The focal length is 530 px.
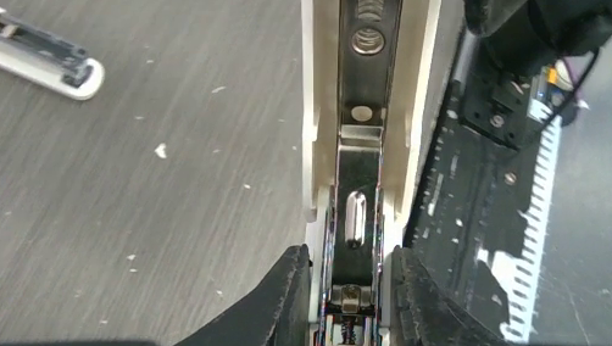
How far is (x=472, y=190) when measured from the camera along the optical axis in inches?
17.74

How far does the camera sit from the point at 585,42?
0.407m

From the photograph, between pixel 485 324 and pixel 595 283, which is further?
pixel 595 283

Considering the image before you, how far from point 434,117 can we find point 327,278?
0.364 meters

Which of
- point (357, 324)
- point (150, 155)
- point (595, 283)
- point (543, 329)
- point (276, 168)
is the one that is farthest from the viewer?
point (595, 283)

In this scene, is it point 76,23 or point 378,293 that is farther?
point 76,23

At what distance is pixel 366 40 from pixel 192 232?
0.272 m

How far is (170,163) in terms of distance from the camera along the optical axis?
369 millimetres

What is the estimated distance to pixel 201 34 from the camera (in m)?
0.410

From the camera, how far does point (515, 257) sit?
1.450ft

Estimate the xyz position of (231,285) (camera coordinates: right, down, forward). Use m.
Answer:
(-0.049, 0.076, 0.356)

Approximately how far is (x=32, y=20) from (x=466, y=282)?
369 mm

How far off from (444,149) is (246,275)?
20.8 cm

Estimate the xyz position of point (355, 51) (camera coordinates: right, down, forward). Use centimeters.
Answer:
(1.1, -2.6, 11.3)

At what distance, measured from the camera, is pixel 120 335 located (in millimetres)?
325

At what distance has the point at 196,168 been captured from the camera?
0.375 metres

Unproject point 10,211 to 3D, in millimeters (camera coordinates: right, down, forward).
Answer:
(-174, 23, 327)

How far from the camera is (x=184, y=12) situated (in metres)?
0.411

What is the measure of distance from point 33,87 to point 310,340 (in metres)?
0.307

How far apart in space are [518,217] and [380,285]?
377 millimetres

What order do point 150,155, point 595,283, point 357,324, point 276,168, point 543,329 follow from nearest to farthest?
point 357,324 < point 150,155 < point 276,168 < point 543,329 < point 595,283

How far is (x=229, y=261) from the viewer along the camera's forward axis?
362 millimetres

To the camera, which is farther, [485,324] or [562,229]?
[562,229]
